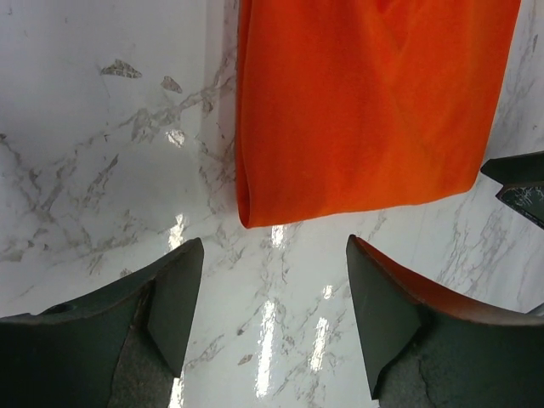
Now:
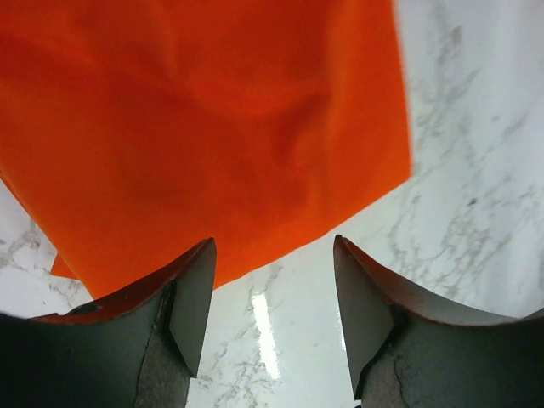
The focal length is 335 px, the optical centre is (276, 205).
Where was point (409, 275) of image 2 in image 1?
[455, 260]
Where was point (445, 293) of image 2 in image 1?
[469, 288]
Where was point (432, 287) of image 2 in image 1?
[464, 278]
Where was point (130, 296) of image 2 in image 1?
on the gripper
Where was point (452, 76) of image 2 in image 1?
[524, 77]
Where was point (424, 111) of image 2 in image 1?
[504, 100]
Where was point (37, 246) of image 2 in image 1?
[209, 108]
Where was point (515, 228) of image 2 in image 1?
[519, 235]
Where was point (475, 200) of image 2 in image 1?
hidden
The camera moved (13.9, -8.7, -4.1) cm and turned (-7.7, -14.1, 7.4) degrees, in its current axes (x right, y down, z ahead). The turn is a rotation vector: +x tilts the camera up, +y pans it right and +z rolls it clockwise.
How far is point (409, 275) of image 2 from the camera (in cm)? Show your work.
Match in image 1: (455, 260)
Lens distortion: small
With the camera's turn undone = (455, 260) rotated by (7.7, 14.1, -7.4) degrees = (581, 187)
Shift in x = 581 - 409 = 172 px
Pixels from centre = 581 - 276 = 305 px
Depth = (focal length * move right - pixels from centre * move ahead) / shift = (335 * 13.9 - 305 * (-4.1)) / 172 = (4656.5 - (-1250.5)) / 172 = 5907 / 172 = 34.3 cm
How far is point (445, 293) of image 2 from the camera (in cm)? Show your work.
Match in image 1: (469, 288)
Lens distortion: small
With the camera's turn undone = (469, 288) rotated by (7.7, 14.1, -7.4) degrees = (602, 218)
Shift in x = 602 - 445 = 157 px
Pixels from centre = 602 - 276 = 326 px
Depth = (focal length * move right - pixels from centre * move ahead) / shift = (335 * 13.9 - 326 * (-4.1)) / 157 = (4656.5 - (-1336.6)) / 157 = 5993.1 / 157 = 38.2 cm
